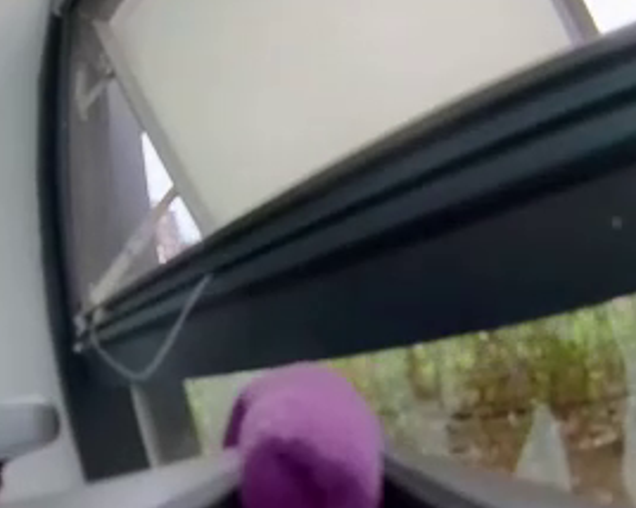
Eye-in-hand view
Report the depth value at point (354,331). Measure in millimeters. 236
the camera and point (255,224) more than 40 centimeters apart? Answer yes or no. No
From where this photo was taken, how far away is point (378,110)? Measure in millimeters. 533
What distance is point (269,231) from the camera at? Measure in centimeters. 25
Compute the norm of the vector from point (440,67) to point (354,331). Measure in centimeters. 42
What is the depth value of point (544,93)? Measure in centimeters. 15
